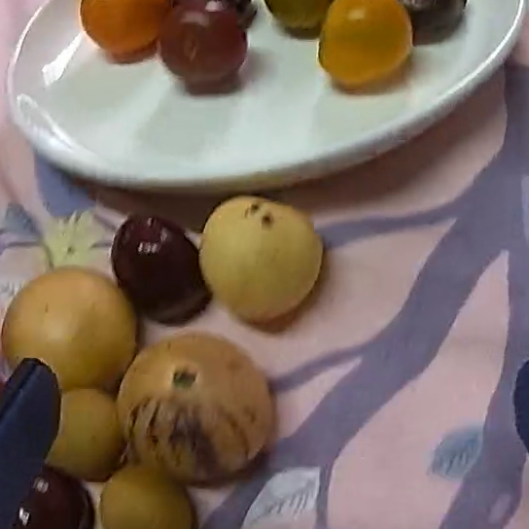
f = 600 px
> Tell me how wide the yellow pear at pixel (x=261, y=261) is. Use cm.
Around 3.8 cm, I'd say.
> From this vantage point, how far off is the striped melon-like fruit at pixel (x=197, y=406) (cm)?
That's 14.4 cm.
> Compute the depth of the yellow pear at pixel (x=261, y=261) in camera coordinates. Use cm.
I'd say 17.3 cm.
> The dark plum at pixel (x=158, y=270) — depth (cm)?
Roughly 19.0 cm.
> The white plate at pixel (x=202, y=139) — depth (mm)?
Roughly 251 mm.
